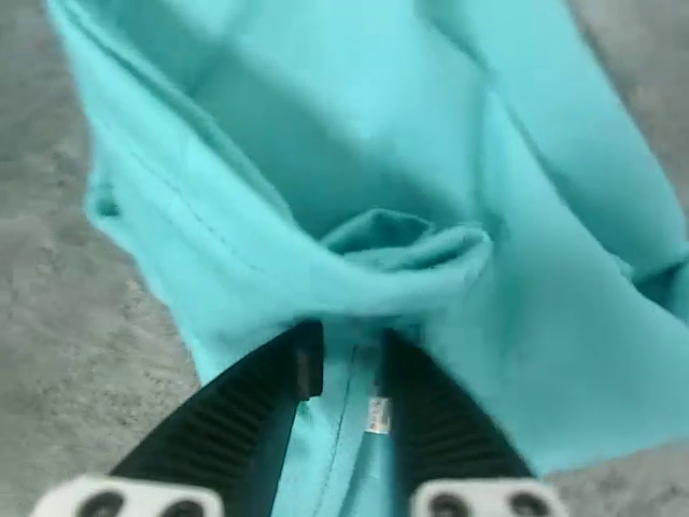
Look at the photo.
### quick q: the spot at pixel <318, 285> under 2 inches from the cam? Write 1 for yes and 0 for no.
0

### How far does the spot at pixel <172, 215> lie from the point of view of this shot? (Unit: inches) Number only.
4.8

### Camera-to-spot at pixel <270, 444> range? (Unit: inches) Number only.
3.7

